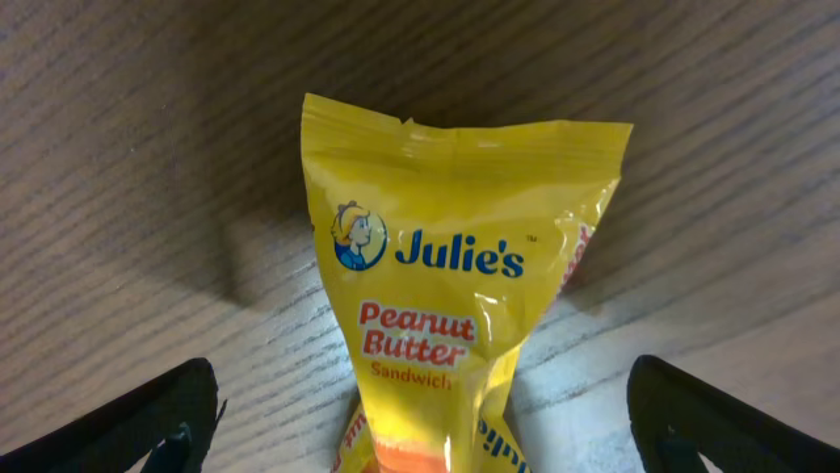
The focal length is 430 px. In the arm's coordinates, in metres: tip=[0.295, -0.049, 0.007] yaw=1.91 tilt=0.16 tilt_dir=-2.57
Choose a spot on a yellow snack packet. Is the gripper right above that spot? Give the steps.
Yellow snack packet: pixel (456, 210)
Going straight down, the gripper lands at: (415, 391)
Gap right in the picture ≈ 0.007 m
Gap up in the picture ≈ 0.042 m
Picture right, in the arm's axes = (cos(yaw), sin(yaw)) = (cos(1.91), sin(1.91)) = (-0.333, 0.943)
Picture up, in the arm's axes = (-sin(yaw), cos(yaw)) = (-0.943, -0.333)
Move = gap right × picture right + gap up × picture up = 0.007 × (-0.333, 0.943) + 0.042 × (-0.943, -0.333) = (-0.042, -0.007) m
New position = tip + move = (0.295, -0.049) + (-0.042, -0.007) = (0.253, -0.056) m
Length of the move = √((-0.042)² + (-0.007)²) = 0.043 m
Lined up (within 0.02 m)? 0.043 ≥ 0.02, so no
